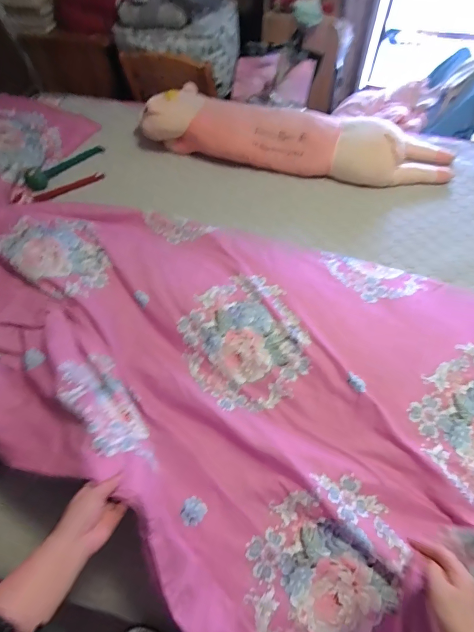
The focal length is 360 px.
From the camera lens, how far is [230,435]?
32.59 inches

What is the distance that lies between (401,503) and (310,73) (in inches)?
63.16

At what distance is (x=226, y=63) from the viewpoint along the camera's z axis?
61.97 inches

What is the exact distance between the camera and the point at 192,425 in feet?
2.79

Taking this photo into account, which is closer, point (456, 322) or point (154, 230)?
point (456, 322)

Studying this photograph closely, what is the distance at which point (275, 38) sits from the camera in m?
1.61

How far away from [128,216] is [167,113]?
47.0 cm

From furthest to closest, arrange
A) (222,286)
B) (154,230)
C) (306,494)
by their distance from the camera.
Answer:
(154,230) → (222,286) → (306,494)

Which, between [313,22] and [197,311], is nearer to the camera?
[197,311]

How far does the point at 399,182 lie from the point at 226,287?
2.525 feet

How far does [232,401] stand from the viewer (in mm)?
870

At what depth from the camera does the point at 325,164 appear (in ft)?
4.23

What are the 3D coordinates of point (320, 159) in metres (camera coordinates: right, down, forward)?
(0.300, -0.561, 1.285)

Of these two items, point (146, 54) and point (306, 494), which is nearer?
point (306, 494)

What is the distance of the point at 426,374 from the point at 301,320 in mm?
320

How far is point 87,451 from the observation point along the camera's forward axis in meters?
0.59

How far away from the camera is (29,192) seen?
1.29 metres

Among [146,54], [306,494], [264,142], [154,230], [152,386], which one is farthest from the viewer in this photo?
[146,54]

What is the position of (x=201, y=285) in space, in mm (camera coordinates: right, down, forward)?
(-98, -85, 988)

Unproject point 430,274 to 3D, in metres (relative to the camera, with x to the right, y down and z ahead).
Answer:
(0.571, -0.122, 1.056)

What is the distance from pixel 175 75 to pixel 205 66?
5.77 inches

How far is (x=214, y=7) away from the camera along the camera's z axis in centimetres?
143.0

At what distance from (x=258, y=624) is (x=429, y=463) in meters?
0.45
